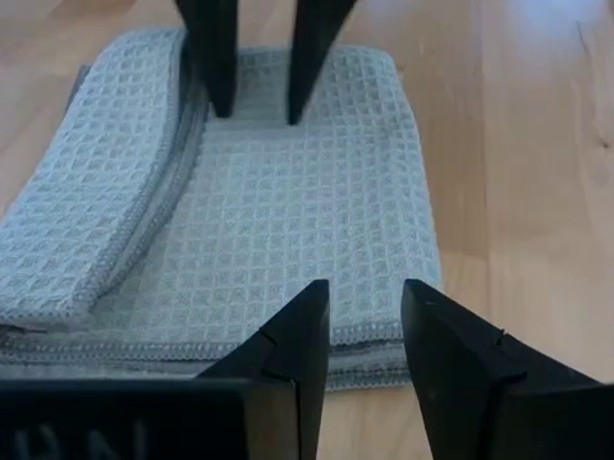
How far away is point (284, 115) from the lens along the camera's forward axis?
0.214 metres

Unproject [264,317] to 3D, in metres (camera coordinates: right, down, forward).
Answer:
(-0.016, 0.032, 0.153)

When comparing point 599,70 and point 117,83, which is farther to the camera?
point 599,70

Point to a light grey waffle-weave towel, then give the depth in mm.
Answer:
[259, 217], 180 mm

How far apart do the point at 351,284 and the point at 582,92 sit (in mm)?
215

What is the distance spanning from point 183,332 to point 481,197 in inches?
5.92

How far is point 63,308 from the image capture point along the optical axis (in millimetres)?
134

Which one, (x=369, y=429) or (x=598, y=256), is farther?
(x=598, y=256)

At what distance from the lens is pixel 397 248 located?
158 mm

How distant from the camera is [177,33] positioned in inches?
8.66

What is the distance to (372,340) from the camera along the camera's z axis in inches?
5.39

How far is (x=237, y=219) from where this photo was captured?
180 millimetres

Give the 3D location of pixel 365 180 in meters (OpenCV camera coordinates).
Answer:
(0.026, -0.022, 0.184)

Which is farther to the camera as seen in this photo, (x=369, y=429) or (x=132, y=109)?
(x=132, y=109)

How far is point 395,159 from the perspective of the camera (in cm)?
18.7

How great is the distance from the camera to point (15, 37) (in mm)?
274

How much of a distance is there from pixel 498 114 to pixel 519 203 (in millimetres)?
67

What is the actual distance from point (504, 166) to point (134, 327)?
0.625 feet
